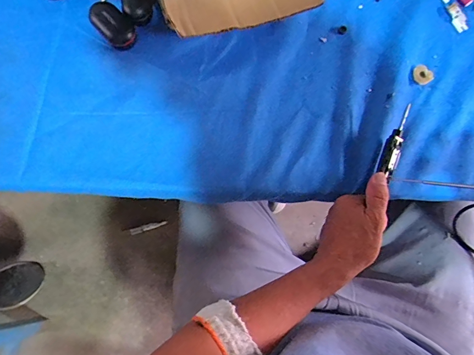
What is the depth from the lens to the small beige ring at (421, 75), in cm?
46.1
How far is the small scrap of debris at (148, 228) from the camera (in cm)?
104.4
